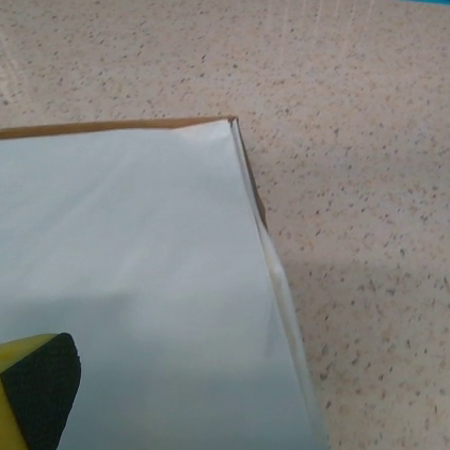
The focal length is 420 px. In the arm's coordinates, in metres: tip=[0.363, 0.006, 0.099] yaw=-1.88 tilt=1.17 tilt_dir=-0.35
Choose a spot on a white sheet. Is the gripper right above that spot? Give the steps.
White sheet: pixel (116, 238)
Going straight down, the gripper lands at: (266, 395)
Error right in the picture ≈ -0.053 m
Error up in the picture ≈ 0.049 m
Picture right, in the arm's axes = (cos(yaw), sin(yaw)) = (cos(-1.88), sin(-1.88)) = (-0.304, -0.953)
Picture up, in the arm's axes = (-sin(yaw), cos(yaw)) = (0.953, -0.304)
Move = error right * picture right + error up * picture up = -0.053 * (-0.304, -0.953) + 0.049 * (0.953, -0.304) = (0.063, 0.036) m
Goal = tip + move = (0.363, 0.006) + (0.063, 0.036) = (0.426, 0.042) m
Length of the move = sqrt(0.063^2 + 0.036^2) = 0.073 m
Lined up (within 0.02 m)? 0.073 >= 0.02, so no
